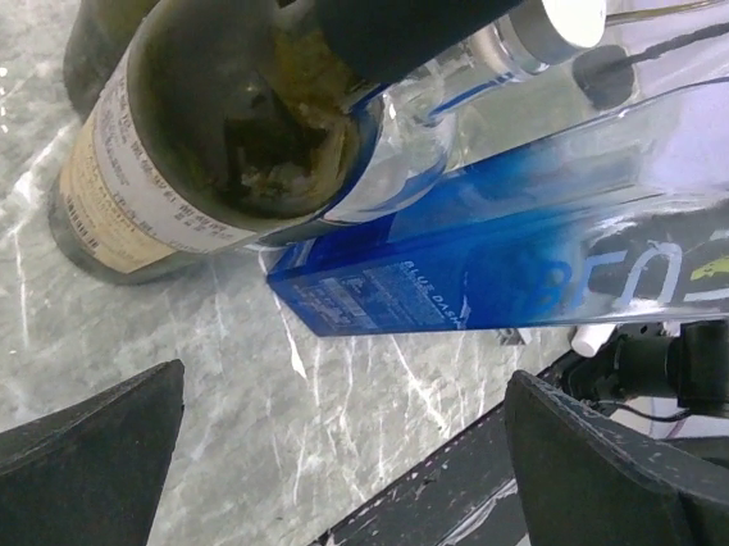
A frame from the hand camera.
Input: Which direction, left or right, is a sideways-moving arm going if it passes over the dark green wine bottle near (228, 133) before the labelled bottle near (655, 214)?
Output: right
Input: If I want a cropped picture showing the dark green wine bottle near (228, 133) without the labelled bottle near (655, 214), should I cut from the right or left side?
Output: right
